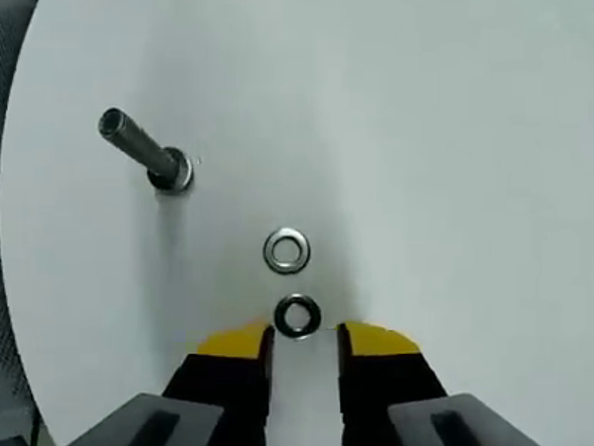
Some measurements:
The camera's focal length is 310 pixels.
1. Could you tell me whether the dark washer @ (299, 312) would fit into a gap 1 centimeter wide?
No
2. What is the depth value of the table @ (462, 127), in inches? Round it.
6 inches
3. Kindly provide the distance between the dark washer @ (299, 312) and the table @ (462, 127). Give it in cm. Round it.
13 centimeters
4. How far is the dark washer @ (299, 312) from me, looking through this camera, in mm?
128 millimeters
